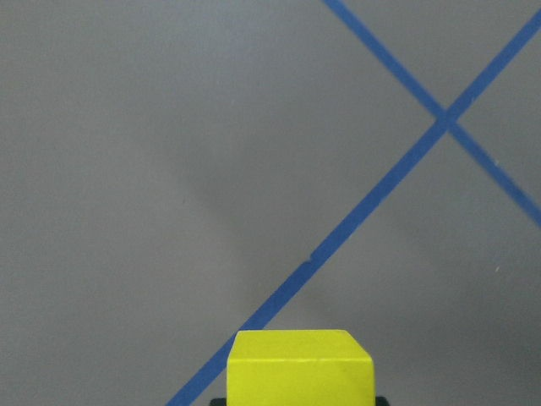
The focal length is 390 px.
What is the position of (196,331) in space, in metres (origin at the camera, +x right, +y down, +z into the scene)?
(-0.042, 0.072, 0.221)

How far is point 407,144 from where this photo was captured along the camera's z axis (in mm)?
257

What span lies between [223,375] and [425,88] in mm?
224

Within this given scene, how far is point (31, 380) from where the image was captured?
0.682 ft

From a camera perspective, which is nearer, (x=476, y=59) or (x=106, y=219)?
(x=106, y=219)

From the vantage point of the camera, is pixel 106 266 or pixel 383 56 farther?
pixel 383 56

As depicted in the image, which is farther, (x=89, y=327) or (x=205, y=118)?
(x=205, y=118)

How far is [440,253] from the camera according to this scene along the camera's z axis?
252mm

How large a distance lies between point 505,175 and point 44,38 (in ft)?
1.007

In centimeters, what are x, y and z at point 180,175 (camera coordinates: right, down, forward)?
(-5.3, -1.7, 23.3)

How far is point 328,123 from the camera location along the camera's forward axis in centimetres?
25.3

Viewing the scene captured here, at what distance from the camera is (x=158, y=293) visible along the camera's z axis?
222 mm

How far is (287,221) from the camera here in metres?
0.238

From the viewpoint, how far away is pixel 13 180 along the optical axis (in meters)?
0.221

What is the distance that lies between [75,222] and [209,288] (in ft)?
0.279

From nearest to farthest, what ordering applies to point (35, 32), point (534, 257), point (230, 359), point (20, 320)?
1. point (230, 359)
2. point (20, 320)
3. point (35, 32)
4. point (534, 257)

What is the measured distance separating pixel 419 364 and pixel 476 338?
4.3cm

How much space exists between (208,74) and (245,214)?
0.093 metres

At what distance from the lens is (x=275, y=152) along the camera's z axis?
0.245m

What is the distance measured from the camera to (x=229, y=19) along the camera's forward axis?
25.3cm

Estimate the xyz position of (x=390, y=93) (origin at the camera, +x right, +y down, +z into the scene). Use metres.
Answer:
(0.080, -0.074, 0.261)

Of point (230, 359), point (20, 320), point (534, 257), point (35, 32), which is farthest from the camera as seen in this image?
point (534, 257)

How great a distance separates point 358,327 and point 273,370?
11.5 cm
